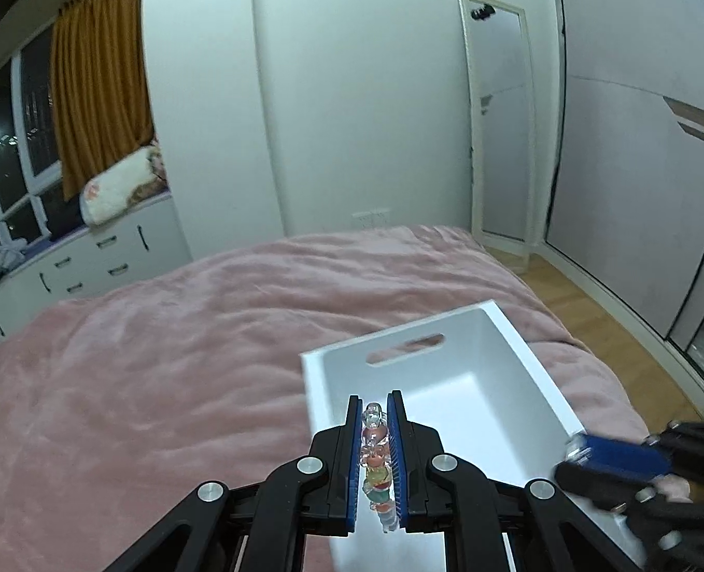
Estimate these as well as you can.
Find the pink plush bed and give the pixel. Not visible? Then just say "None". (168, 381)
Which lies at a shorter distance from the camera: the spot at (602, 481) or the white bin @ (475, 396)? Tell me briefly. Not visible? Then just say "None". Closer: the spot at (602, 481)
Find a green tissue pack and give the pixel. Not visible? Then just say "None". None
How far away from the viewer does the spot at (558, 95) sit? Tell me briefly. Around 1.132 m.
